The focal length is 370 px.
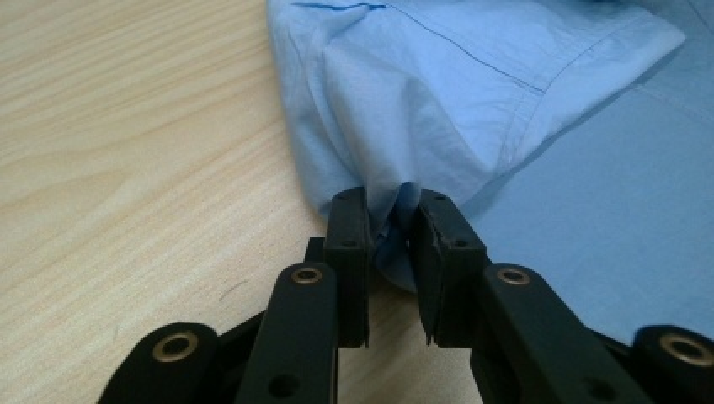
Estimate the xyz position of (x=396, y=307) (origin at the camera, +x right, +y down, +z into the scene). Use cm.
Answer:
(1.1, 2.8, 9.8)

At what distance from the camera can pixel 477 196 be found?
0.375 ft

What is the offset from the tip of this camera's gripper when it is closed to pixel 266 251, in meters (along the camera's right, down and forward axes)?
(-0.038, 0.008, 0.001)

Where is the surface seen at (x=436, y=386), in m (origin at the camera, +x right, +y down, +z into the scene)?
(0.022, 0.050, 0.098)

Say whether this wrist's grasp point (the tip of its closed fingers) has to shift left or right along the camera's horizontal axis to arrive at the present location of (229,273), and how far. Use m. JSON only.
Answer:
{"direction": "left", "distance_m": 0.048}

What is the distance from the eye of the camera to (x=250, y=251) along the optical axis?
115 millimetres

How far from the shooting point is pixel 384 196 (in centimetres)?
9.1

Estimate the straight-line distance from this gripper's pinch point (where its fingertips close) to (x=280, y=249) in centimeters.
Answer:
3.5

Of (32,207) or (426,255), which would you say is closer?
(426,255)

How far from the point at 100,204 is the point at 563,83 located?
0.18 metres

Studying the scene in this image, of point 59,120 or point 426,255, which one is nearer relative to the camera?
point 426,255

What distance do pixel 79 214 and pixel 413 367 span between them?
116 millimetres

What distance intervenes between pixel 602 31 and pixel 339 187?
0.529ft

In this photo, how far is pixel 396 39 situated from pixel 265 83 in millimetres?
61

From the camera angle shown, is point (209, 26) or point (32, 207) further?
point (209, 26)

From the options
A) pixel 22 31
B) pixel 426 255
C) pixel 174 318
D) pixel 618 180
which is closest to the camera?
pixel 426 255

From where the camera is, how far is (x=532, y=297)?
6.4cm

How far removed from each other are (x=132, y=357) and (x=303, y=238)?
0.06m

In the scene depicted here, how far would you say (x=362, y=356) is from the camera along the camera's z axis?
10.2 cm

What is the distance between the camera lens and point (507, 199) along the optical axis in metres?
0.11

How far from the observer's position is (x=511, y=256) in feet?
0.33

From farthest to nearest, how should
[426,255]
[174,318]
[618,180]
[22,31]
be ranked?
[22,31], [618,180], [174,318], [426,255]

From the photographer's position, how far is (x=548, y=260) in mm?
101

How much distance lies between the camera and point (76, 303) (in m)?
0.10

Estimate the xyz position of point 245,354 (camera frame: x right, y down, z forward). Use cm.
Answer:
(-2.1, 2.8, 6.7)

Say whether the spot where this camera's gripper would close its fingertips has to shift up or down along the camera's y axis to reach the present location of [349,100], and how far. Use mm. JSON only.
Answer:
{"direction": "up", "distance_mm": 36}

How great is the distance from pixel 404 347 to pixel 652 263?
8.6 centimetres
